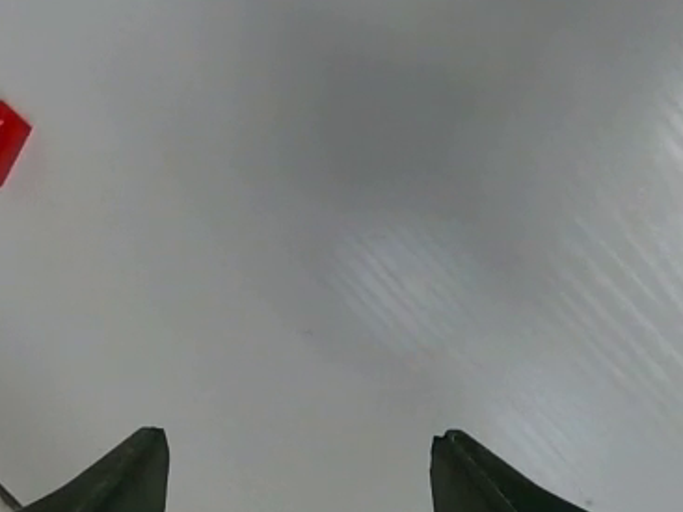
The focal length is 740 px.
### does pixel (131, 12) sit further than 500 millimetres away from the lens
no

### For my depth test, please say which of pixel (322, 416) and pixel (388, 94) is the farther object.
pixel (322, 416)

### camera distance: pixel (13, 445) less than pixel (108, 129)?
no

### What distance separates pixel (239, 466) from the camera? Write numbers in words.
three hundred three millimetres

